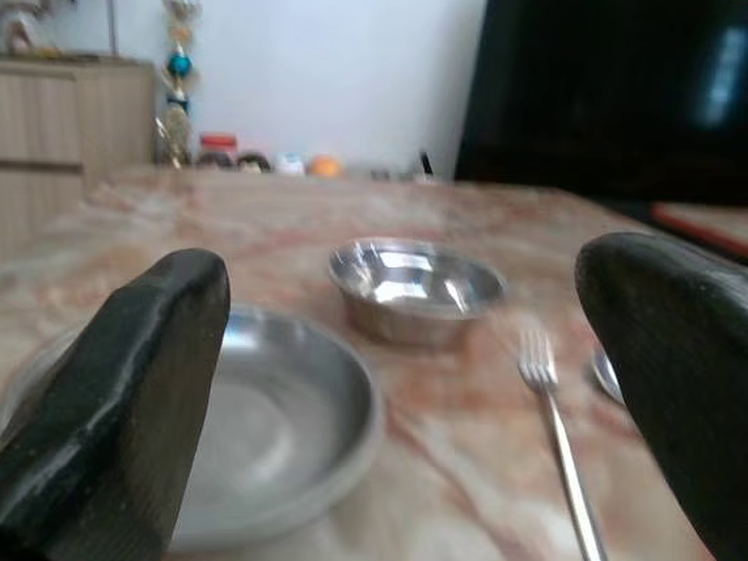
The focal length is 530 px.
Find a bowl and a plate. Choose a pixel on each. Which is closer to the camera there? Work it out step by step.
Bowl: at (414, 286), depth ≈ 43.9 cm
Plate: at (263, 422), depth ≈ 28.6 cm
Depths: 28.6 < 43.9
Answer: plate
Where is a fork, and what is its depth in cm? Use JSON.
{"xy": [550, 409], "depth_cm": 31.9}
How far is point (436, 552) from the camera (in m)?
0.220
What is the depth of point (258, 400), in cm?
30.4
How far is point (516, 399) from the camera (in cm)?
32.7
